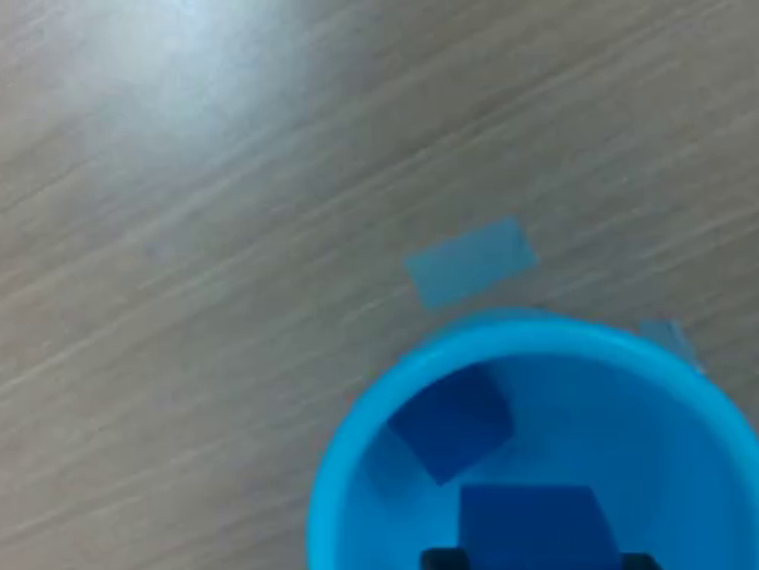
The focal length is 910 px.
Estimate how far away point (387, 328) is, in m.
0.264
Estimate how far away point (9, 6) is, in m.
0.260
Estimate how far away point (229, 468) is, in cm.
27.4
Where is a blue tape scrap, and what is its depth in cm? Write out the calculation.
Position in the image: (462, 267)
Edges: (415, 286), (527, 241)
Size in the image = √((527 − 415)² + (286 − 241)²) = 121 px
True size ≈ 3.4 cm
Distance = focal length × true size ÷ size in the image = 910 × 3.4 ÷ 121 = 25.6 cm
